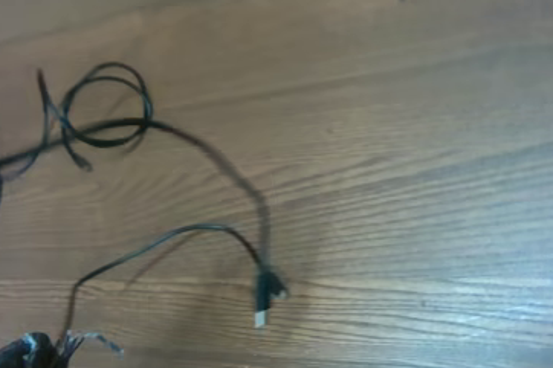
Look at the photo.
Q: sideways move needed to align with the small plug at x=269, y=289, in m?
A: About 0.048 m to the left.
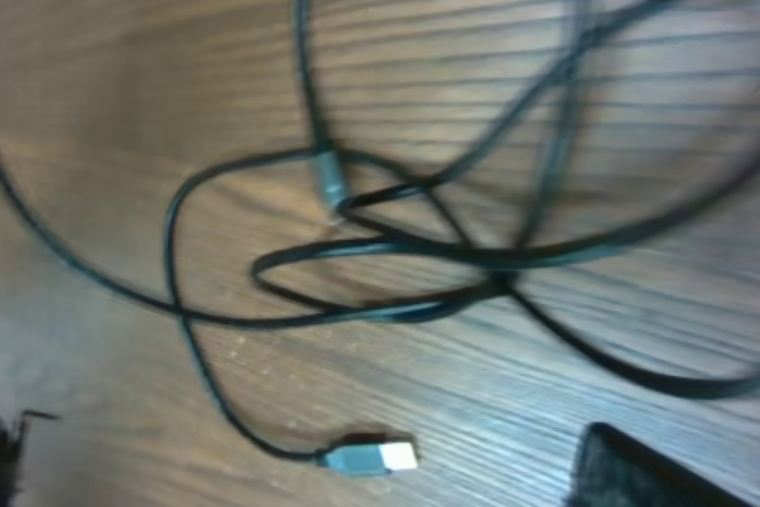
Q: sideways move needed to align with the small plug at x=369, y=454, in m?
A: About 0.028 m to the right.
